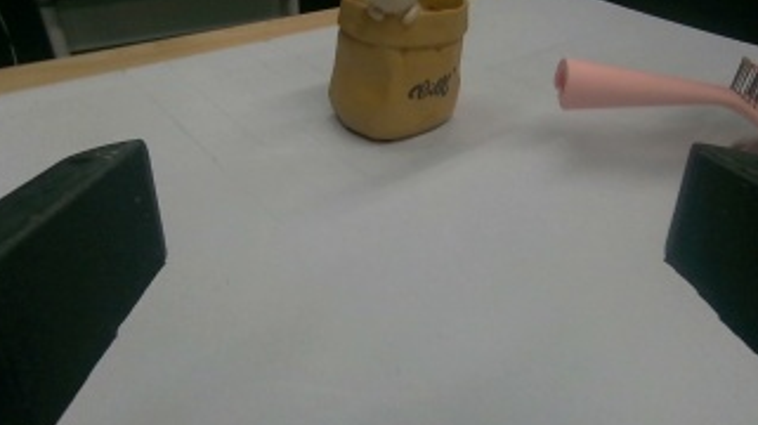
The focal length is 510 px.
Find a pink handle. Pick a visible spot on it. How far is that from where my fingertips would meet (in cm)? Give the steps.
Where the fingertips would meet: at (413, 169), depth ≈ 10.8 cm
Pink handle: at (596, 86), depth ≈ 30.3 cm
Ahead = object depth - fingertip depth = 30.3 - 10.8 = 19.5 cm
Right of the fingertips ≈ 11.7 cm
Down from the fingertips ≈ -5.8 cm
Straight-line distance = sqrt(ahead^2 + right^2 + down^2) = sqrt(19.5^2 + 11.7^2 + (-5.8)^2) = 23.5 cm
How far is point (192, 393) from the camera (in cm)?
17.4
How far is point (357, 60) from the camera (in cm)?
29.7
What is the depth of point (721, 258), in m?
0.08
